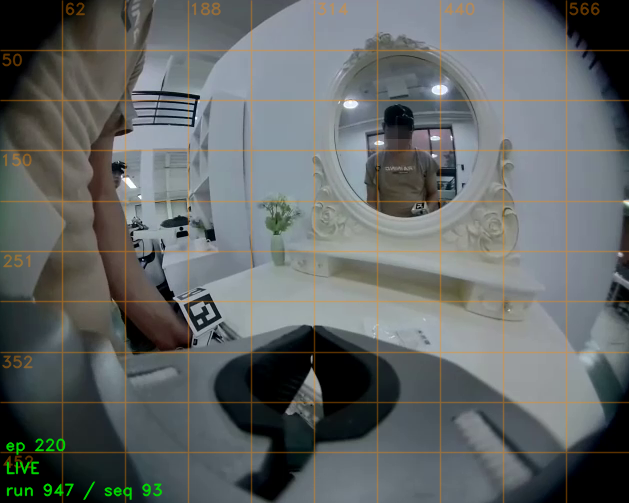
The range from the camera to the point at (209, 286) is 17.8 inches.
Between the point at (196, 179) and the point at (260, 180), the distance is 37.6 inches.
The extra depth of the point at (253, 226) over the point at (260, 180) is 7.0 inches.
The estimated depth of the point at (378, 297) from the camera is 14.2 inches.
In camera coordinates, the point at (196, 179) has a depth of 47.2 inches.
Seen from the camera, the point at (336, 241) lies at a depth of 22.1 inches.
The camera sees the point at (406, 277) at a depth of 16.1 inches.
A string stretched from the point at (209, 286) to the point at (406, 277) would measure 25.2 inches.
